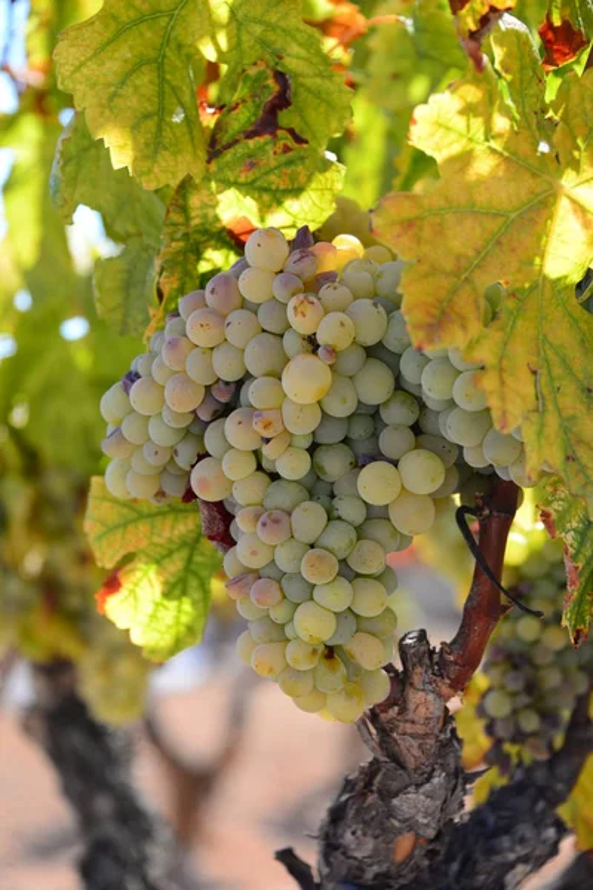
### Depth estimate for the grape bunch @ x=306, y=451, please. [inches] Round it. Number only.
21

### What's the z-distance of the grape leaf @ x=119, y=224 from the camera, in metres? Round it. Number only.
0.66

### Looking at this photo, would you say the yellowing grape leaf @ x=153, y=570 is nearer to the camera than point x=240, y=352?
no

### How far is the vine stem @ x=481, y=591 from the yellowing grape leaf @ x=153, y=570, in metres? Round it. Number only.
0.14

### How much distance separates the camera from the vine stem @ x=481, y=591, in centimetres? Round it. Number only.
57

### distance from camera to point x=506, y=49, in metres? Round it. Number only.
0.51

